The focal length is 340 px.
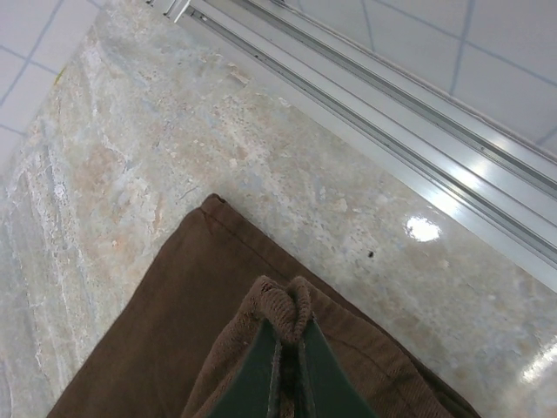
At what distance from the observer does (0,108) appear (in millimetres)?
329

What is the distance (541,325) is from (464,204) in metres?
0.073

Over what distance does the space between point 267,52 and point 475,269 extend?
8.72 inches

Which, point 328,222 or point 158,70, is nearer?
point 328,222

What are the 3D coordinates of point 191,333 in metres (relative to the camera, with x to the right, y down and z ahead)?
(-0.065, 0.089, 0.245)

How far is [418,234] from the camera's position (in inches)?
7.94

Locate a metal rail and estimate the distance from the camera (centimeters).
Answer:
(392, 104), 25.1 centimeters

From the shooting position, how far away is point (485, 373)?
0.592 ft

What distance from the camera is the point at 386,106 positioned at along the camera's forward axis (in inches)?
9.82

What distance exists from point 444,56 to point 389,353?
17.8 cm

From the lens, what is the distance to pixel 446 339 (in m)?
0.189

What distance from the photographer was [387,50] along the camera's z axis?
9.91 inches

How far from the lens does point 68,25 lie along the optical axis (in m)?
0.325

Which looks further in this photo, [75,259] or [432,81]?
[75,259]

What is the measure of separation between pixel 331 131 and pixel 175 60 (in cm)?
15.7

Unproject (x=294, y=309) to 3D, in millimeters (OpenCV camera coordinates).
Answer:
(3, 27, 91)

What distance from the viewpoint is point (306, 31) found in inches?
11.80
